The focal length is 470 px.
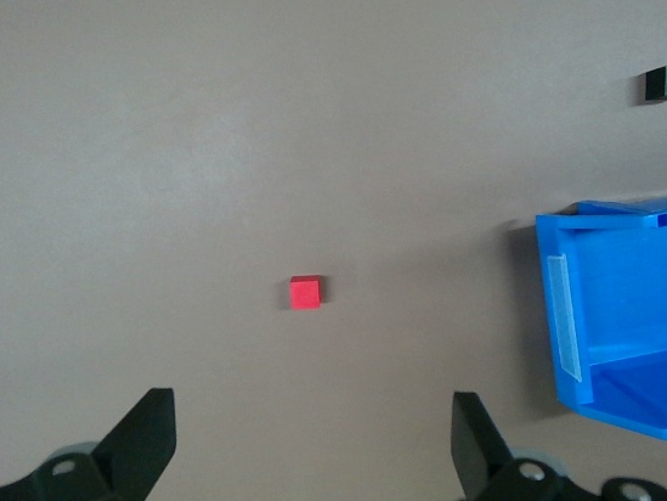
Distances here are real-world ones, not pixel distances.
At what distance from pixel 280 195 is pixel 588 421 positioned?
0.510 metres

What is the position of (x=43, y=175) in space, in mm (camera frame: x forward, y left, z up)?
(588, 361, 93)

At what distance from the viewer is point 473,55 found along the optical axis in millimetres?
564

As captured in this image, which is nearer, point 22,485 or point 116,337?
point 22,485

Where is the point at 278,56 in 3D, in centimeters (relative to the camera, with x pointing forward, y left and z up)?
(56.5, 6.6, 23.4)

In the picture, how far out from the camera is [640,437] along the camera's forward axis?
2.061 ft

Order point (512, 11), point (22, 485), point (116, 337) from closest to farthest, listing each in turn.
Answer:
point (22, 485)
point (512, 11)
point (116, 337)

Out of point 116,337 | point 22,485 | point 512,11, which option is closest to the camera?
point 22,485

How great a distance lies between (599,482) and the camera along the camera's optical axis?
0.639 metres

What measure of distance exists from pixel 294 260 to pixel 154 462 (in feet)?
1.522

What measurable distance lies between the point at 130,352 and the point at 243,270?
0.185 metres

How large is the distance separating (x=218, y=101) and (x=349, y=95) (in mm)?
160

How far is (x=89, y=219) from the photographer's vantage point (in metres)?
0.595

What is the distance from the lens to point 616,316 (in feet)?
1.988

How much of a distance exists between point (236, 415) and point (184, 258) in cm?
21.9

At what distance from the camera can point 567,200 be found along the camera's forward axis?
58.6 cm

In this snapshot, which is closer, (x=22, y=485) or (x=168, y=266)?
(x=22, y=485)

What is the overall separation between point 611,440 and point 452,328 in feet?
0.895

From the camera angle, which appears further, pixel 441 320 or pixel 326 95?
pixel 441 320

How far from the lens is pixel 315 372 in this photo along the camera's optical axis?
62.1cm

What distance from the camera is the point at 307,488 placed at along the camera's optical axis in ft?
2.113

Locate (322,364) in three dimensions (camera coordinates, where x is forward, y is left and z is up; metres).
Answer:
(0.619, 0.014, -0.149)

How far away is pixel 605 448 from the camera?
631 mm
